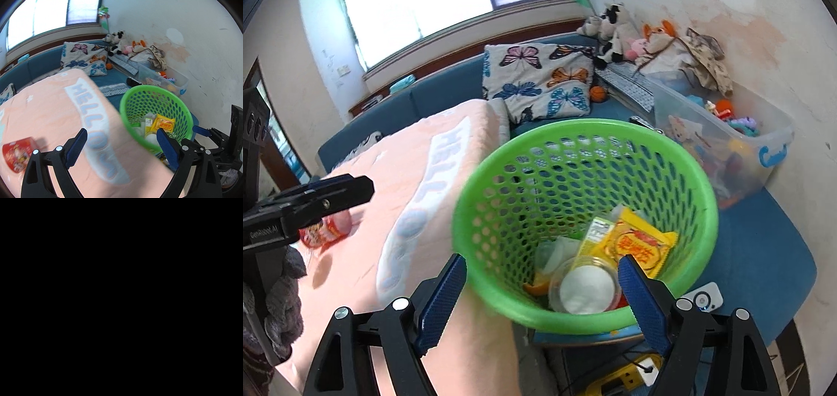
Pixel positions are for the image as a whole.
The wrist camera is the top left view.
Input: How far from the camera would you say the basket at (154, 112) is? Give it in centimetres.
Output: About 43.8 cm.
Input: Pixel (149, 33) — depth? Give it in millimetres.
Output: About 786 mm.
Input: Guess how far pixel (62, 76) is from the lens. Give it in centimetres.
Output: About 38.2 cm.
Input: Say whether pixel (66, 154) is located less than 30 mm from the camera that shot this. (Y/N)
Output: N.
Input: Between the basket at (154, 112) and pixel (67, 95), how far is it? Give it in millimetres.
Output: About 392 mm.
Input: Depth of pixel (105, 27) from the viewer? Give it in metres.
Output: About 1.132 m.
